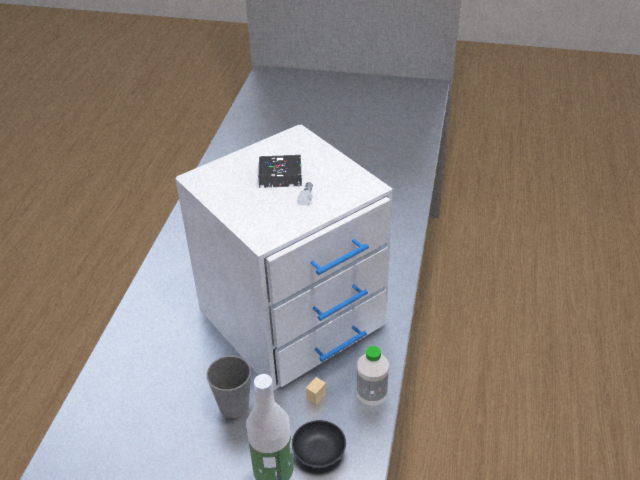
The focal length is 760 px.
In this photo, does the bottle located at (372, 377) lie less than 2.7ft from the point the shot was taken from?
No

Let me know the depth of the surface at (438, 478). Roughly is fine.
Approximately 7ft.

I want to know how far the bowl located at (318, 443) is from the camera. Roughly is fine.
That's 5ft.

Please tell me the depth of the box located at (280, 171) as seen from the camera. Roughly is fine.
5ft.

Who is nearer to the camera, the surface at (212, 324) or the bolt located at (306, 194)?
Looks like the bolt located at (306, 194).

